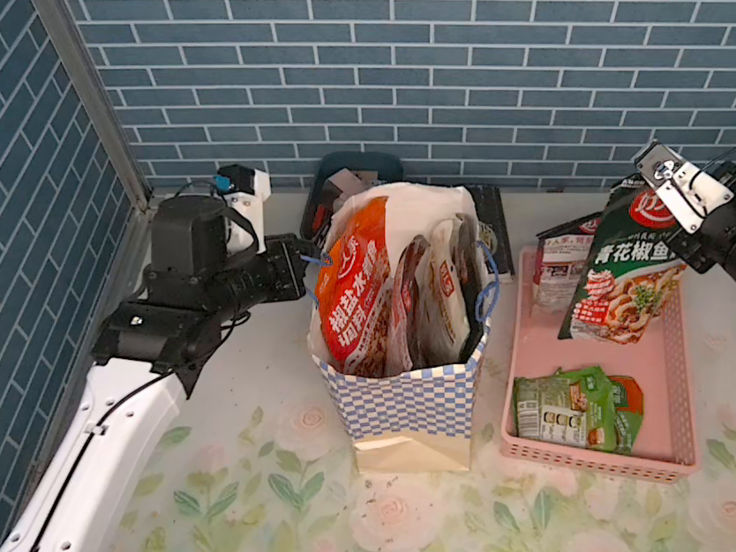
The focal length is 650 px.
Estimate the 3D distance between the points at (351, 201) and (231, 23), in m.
0.385
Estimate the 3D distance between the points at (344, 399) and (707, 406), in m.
0.562
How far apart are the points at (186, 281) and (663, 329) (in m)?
0.750
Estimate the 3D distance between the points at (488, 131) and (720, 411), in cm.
59.3
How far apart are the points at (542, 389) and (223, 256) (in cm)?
54.2
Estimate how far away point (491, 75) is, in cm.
108.8
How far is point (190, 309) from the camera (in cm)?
55.2
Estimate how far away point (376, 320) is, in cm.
91.9
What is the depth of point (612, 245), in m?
0.764
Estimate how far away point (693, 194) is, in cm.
58.9
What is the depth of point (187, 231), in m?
0.542
